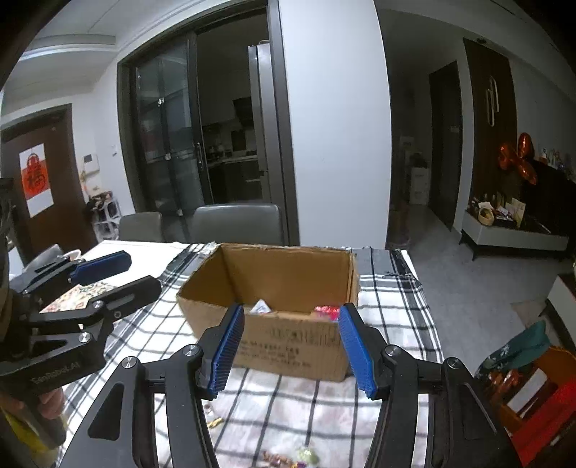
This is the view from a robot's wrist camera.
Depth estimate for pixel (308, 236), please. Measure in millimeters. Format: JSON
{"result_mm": 1530}

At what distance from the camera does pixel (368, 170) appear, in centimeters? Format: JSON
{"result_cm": 121.8}

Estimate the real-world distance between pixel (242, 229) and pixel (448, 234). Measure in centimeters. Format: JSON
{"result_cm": 247.3}

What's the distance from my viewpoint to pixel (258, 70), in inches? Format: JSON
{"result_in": 47.6}

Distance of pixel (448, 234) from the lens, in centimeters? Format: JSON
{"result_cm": 215.5}

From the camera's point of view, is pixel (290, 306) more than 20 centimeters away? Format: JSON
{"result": true}

